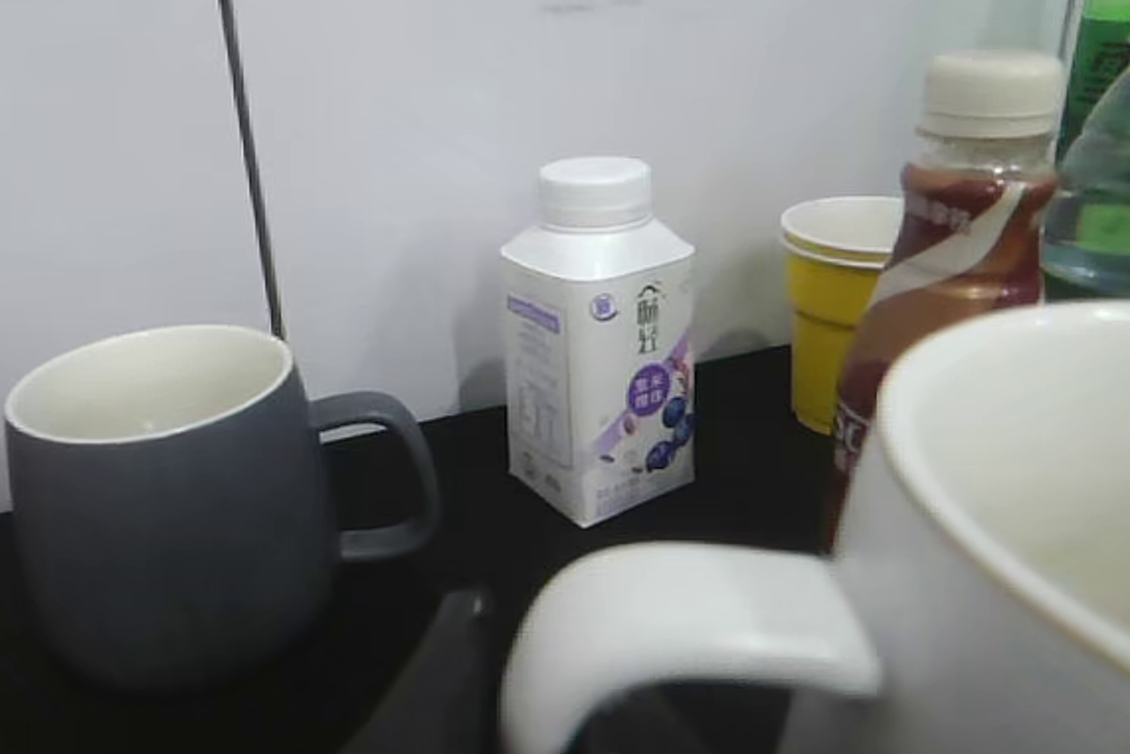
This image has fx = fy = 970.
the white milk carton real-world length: 13 cm
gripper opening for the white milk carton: 7 cm
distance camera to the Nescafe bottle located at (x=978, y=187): 25 cm
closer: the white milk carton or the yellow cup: the white milk carton
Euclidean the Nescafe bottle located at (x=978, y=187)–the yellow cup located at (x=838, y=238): 15 cm
